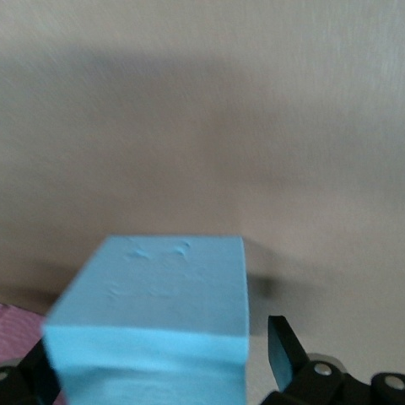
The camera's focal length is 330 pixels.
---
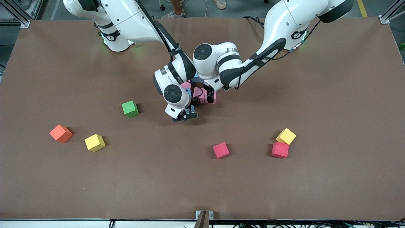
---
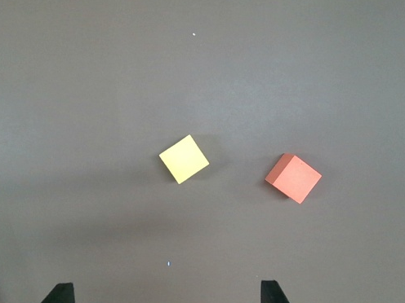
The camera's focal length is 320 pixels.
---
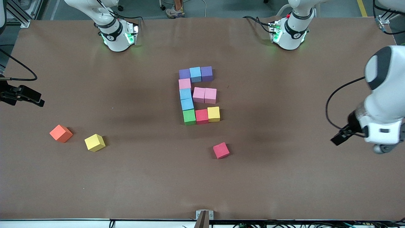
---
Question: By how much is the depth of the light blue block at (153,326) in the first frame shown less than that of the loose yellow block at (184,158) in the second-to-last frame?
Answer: 43.3 centimetres

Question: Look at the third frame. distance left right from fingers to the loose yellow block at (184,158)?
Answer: right by 0.6 centimetres

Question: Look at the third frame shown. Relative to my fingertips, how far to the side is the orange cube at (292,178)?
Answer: right by 19.1 centimetres

